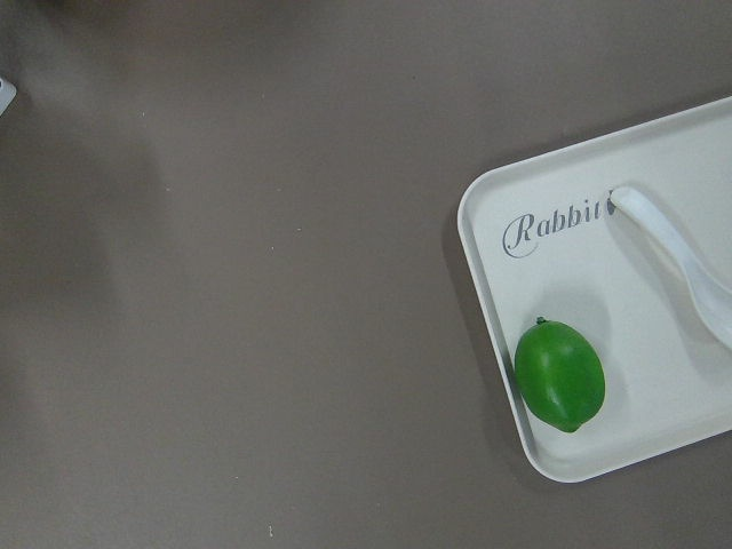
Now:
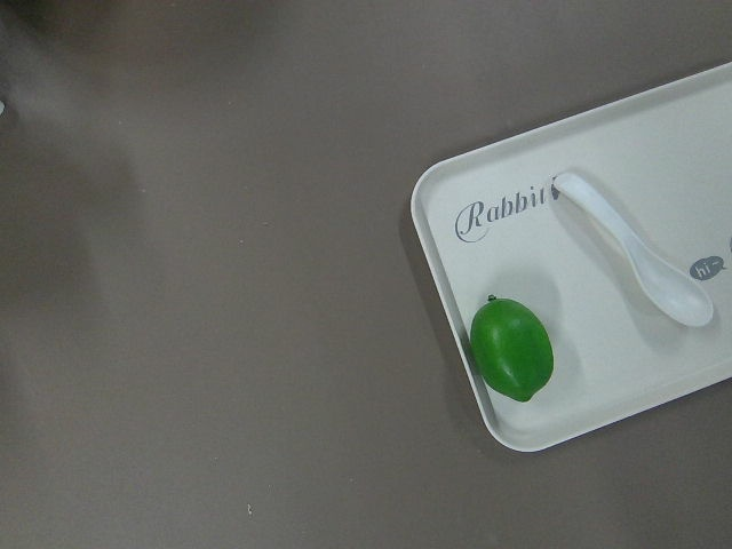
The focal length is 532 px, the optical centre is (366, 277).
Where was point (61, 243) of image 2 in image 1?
[76, 241]
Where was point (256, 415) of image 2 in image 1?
[281, 434]
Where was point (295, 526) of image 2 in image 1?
out of view
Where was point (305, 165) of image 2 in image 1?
[343, 167]
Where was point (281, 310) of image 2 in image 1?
[312, 323]
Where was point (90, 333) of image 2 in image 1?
[106, 340]
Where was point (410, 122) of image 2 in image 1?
[458, 124]
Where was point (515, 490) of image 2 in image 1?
[551, 520]
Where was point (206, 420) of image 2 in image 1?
[228, 436]
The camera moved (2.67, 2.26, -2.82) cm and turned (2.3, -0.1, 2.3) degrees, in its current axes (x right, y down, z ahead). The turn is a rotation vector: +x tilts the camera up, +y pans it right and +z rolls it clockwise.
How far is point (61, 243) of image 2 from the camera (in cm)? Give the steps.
Same point in image 1: (76, 241)
Lens distortion: small
Without the rotation = (76, 241) rotated by (-2.3, 0.1, -2.3) degrees = (77, 274)
Parallax in y = 274 - 243 = 31 px
Pixels from centre = 274 - 277 = -3 px
Depth = (focal length · move down - pixels from centre · move ahead) / parallax = (532 · 2.26 - (-3) · (-2.82)) / 31 = (1202.32 - 8.46) / 31 = 1193.86 / 31 = 38.5 cm
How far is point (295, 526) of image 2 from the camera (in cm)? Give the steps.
Same point in image 1: out of view, so can't triangulate
Depth ≈ 38.5 cm
